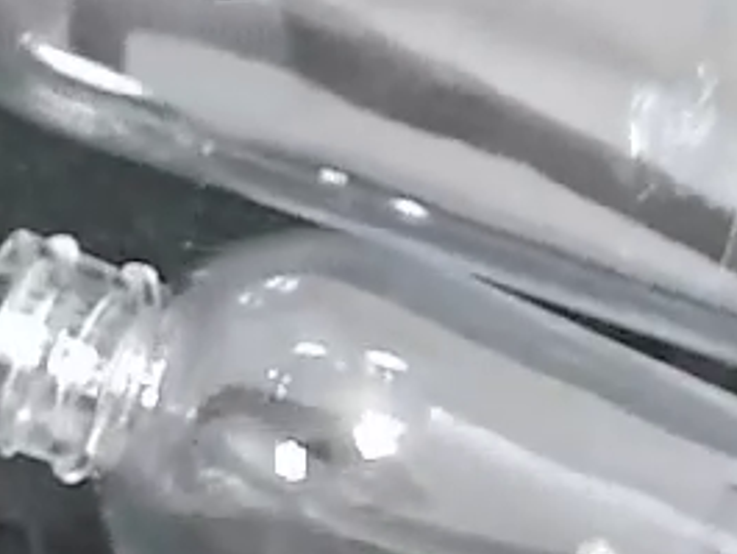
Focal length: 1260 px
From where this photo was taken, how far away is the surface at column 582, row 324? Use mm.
132
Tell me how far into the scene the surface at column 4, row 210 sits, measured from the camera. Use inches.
4.7
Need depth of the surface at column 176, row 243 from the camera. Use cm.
12.2
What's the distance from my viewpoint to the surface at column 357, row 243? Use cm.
12.0
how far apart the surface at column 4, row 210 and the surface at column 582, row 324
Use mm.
59
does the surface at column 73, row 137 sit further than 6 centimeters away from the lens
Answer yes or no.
yes
